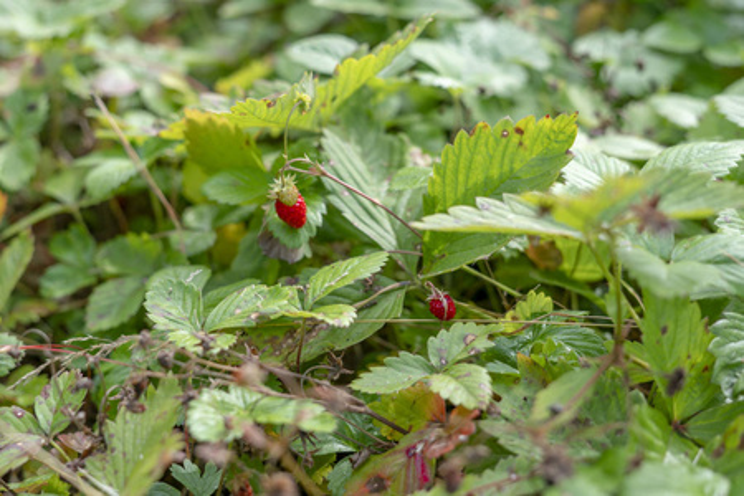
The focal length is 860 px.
The physical length of the wild strawberry at pixel (290, 202) comes to roughly 14 mm.
In the depth comparison of the plant stem at pixel (139, 164) and the trifoliate leaf at pixel (343, 275), the closer one is the trifoliate leaf.
